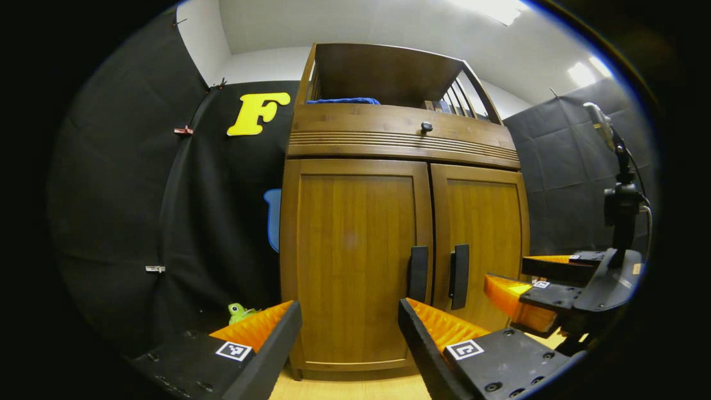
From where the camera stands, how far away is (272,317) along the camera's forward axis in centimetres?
10.7

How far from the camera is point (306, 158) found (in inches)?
15.21

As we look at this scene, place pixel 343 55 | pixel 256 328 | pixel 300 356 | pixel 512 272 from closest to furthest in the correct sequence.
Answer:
pixel 256 328, pixel 300 356, pixel 512 272, pixel 343 55

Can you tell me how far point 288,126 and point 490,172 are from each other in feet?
2.828

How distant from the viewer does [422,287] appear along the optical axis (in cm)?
31.2

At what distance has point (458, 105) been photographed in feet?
2.469

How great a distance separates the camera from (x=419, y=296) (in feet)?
1.012

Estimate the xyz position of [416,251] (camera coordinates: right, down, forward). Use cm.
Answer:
(10.4, 9.8, 32.6)

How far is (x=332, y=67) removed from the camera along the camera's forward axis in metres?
0.667

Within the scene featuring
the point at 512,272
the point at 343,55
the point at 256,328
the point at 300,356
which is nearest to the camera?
the point at 256,328

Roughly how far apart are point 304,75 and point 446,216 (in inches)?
21.61

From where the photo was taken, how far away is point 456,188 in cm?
39.0

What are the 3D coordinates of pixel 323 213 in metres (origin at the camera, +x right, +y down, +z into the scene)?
(-0.057, 0.028, 0.360)

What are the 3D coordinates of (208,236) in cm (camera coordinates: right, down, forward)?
(-61.7, 17.1, 68.5)

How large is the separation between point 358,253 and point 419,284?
0.125 metres

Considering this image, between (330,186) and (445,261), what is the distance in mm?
277

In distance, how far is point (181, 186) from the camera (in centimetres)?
66.0

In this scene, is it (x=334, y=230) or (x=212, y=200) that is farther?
(x=212, y=200)

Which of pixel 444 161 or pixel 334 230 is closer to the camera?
pixel 334 230

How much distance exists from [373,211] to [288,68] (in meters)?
1.437

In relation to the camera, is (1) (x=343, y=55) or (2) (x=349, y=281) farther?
(1) (x=343, y=55)

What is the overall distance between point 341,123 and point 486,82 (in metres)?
2.438

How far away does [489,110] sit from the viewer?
19.67 inches
